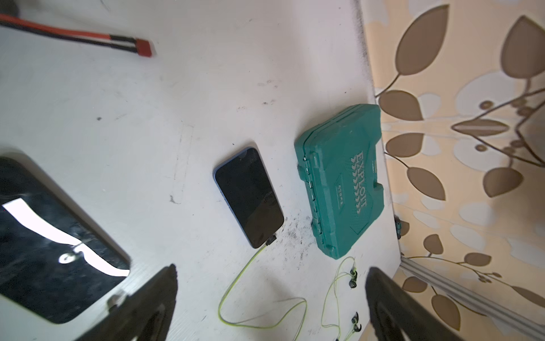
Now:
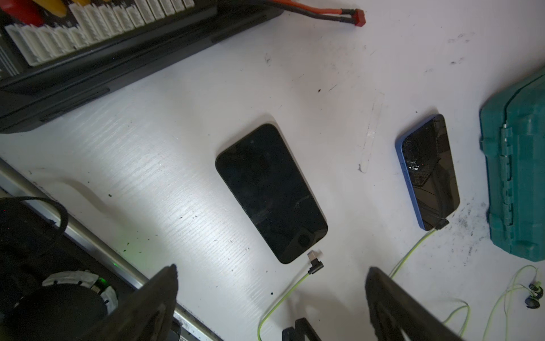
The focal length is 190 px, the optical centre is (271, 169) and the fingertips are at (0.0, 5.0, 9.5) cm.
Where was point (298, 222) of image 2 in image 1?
[77, 270]
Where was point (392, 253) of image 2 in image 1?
[224, 275]
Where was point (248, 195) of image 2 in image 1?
out of view
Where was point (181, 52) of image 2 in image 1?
out of view
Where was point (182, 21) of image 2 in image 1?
out of view
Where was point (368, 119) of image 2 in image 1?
[177, 151]
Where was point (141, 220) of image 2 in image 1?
out of view
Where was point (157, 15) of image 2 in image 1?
out of view
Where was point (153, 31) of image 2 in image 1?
out of view
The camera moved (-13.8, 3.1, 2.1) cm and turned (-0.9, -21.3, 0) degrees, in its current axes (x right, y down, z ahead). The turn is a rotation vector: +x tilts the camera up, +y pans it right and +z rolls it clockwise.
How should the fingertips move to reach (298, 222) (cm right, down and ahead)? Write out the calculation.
In image 1: (77, 270)
Lens distortion: small
Without the rotation = (77, 270) rotated by (0.9, 21.3, 0) degrees = (186, 243)
Disparity in x = 186 − 298 = -112 px
Pixels from centre = 186 − 271 = -85 px
Depth = (focal length × move right − pixels from centre × move ahead) ÷ disparity = (190 × (-13.8) − (-85) × 2.1) ÷ (-112) = (-2622 − (-178.5)) ÷ (-112) = -2443.5 ÷ (-112) = 21.8 cm
Right of the camera ≈ 3.1 cm
Down from the camera ≈ 5.7 cm
Offset = (right, down, depth) − fingertips = (3.1, 5.7, 21.8) − (0.0, 5.0, 9.5) = (3.1, 0.7, 12.3) cm
Would closing now pinch that exact spot? no
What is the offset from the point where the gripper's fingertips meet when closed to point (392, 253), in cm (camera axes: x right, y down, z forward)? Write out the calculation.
In image 1: (224, 275)
Lens distortion: small
Without the rotation = (224, 275) rotated by (0.9, 21.3, 0) degrees = (296, 269)
Disparity in x = 296 − 392 = -96 px
Pixels from centre = 296 − 271 = 25 px
Depth = (focal length × move right − pixels from centre × move ahead) ÷ disparity = (190 × (-13.8) − 25 × 2.1) ÷ (-96) = (-2622 − 52.5) ÷ (-96) = -2674.5 ÷ (-96) = 27.9 cm
Right of the camera ≈ 17.8 cm
Down from the camera ≈ 11.4 cm
Offset = (right, down, depth) − fingertips = (17.8, 11.4, 27.9) − (0.0, 5.0, 9.5) = (17.8, 6.4, 18.4) cm
Would closing now pinch that exact spot? no
